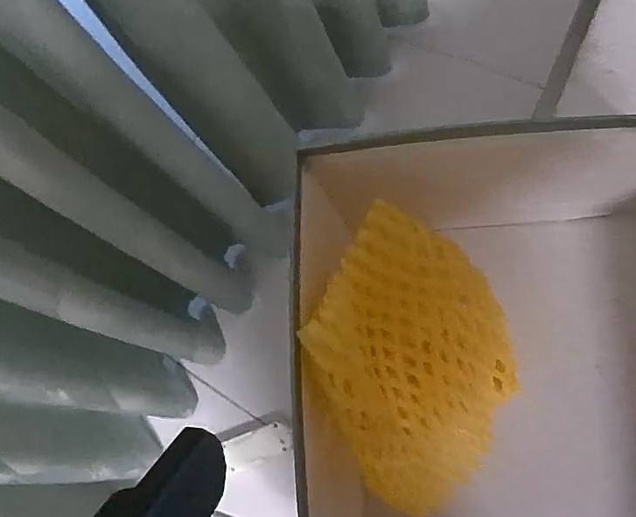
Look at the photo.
which of the spot at pixel (293, 117) and the spot at pixel (72, 441) does the camera see from farther away
The spot at pixel (293, 117).
Is it the spot at pixel (413, 194) or the spot at pixel (431, 6) that's farther from the camera?
The spot at pixel (431, 6).
Checking: how far is the spot at pixel (413, 194) from the spot at pixel (14, 469)? No need to be exact.
24 in.
please estimate depth for the spot at pixel (404, 145)
No need to be exact.
7 in.
Checking: how far is the spot at pixel (14, 469) from my camera right now? No need to be exact.
22 in.
